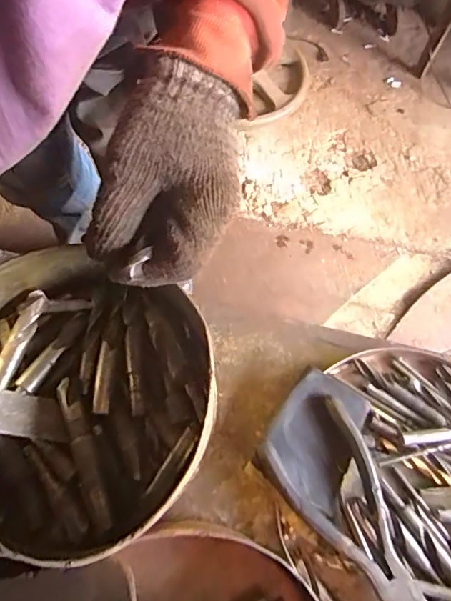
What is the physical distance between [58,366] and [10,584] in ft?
0.430

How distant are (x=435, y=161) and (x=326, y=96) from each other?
398 mm

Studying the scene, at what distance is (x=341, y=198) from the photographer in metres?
1.298

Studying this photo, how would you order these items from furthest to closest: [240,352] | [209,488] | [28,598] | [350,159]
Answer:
[350,159], [240,352], [209,488], [28,598]

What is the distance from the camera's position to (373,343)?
401mm

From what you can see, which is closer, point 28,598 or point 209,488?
point 28,598

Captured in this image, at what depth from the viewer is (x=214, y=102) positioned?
0.889 feet

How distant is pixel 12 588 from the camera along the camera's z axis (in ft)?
0.967

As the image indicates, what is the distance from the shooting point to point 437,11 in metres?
1.254

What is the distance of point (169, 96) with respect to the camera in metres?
0.260

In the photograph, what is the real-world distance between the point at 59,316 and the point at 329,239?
96.0 cm

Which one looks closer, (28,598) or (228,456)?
(28,598)

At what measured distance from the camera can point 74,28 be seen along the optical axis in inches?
7.50

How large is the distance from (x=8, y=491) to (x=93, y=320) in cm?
12.4

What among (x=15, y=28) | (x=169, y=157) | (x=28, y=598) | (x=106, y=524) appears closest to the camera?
(x=15, y=28)

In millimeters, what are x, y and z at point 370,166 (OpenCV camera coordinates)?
(432, -400, 1331)

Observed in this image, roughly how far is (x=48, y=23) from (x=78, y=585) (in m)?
0.294

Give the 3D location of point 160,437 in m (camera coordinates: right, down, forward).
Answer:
(-0.047, 0.099, 0.358)

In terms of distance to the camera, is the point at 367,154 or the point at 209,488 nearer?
the point at 209,488

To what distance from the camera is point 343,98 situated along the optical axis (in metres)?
1.418

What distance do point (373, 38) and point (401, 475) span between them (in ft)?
5.166

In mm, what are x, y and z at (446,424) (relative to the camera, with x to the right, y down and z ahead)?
(173, 95, 368)

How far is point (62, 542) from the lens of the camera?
328 millimetres
